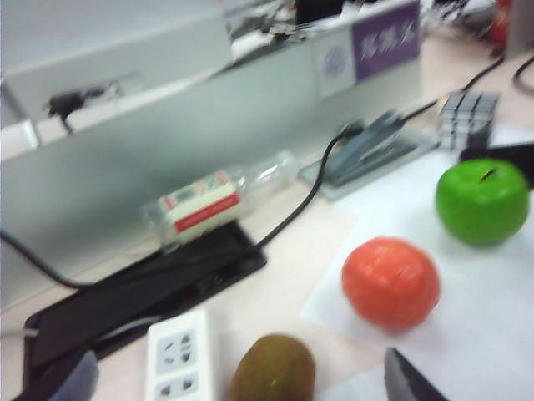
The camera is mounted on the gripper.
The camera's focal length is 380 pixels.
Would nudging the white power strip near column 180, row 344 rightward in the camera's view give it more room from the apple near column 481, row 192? no
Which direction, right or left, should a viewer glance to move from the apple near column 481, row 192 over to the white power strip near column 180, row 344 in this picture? left
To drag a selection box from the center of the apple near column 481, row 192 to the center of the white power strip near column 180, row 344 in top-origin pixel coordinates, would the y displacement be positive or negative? positive
